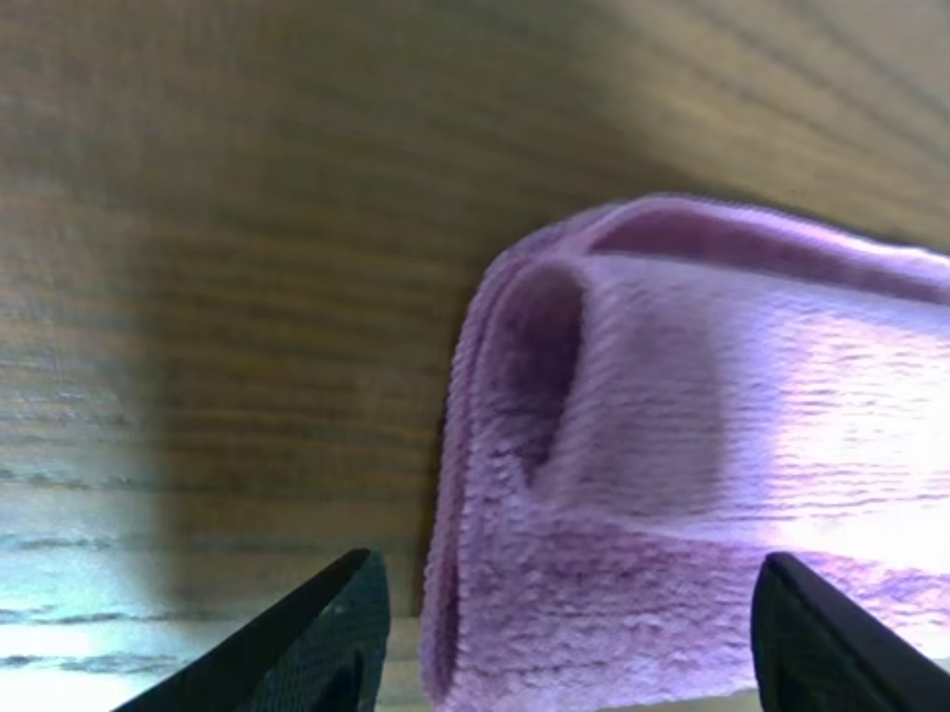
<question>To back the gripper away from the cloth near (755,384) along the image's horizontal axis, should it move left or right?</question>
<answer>Left</answer>
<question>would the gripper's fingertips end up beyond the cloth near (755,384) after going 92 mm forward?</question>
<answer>Yes</answer>
